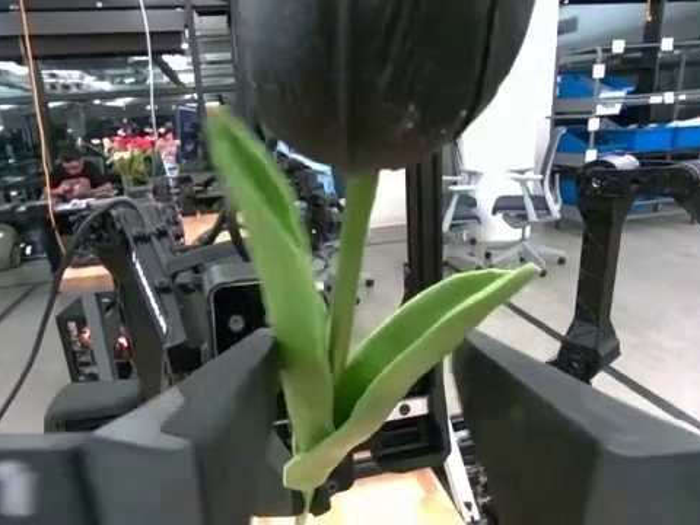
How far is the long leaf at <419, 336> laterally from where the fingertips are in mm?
Right 9 mm
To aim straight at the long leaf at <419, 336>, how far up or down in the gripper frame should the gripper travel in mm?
Up 8 mm
